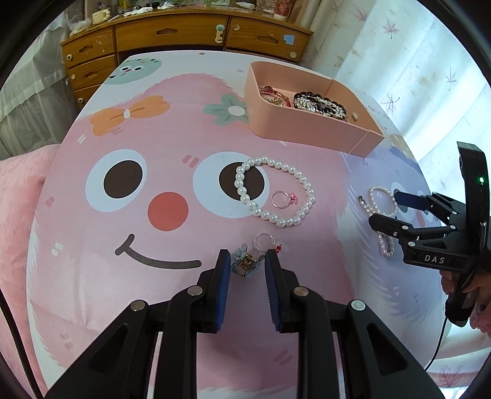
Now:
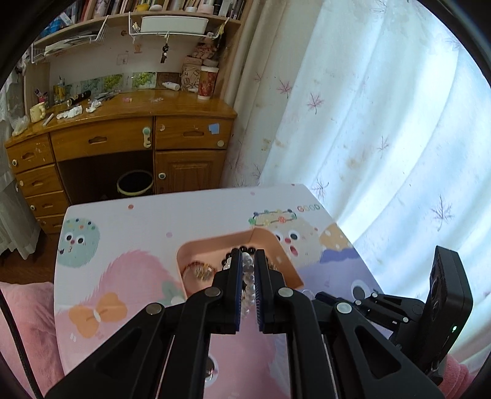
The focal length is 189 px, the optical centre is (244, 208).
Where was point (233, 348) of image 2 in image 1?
[295, 174]
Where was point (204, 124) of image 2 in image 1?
[279, 33]
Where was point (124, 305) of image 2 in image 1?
[167, 103]
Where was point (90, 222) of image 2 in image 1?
[153, 59]
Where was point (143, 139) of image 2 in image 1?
[215, 35]
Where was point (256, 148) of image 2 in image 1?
[329, 60]
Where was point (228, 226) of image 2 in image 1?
hidden
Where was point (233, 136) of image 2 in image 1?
[306, 52]
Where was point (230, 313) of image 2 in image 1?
on the gripper
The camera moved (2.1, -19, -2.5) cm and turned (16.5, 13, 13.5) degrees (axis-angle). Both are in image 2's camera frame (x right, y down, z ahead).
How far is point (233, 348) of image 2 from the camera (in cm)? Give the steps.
Match in image 1: (295, 174)
Lens distortion: too large to triangulate
Depth ≈ 22.0 cm
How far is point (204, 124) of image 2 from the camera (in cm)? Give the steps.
Match in image 1: (279, 33)
Lens distortion: too large to triangulate
Depth ≈ 71.4 cm
